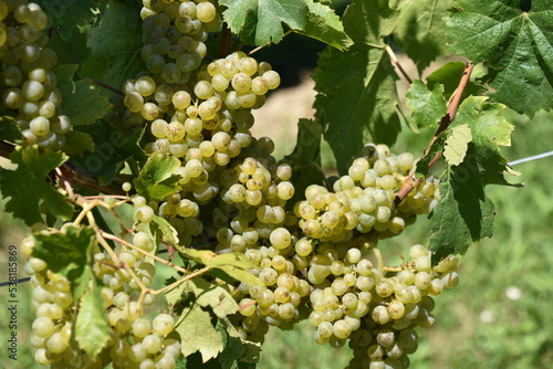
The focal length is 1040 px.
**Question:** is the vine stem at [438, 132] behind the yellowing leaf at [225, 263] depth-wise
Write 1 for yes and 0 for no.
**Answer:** 1

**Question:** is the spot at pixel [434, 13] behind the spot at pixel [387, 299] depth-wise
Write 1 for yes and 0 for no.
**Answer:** 1

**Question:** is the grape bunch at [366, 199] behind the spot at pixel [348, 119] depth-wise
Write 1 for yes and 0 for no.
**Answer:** 0

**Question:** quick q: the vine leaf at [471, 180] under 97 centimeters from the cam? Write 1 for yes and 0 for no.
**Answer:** 1

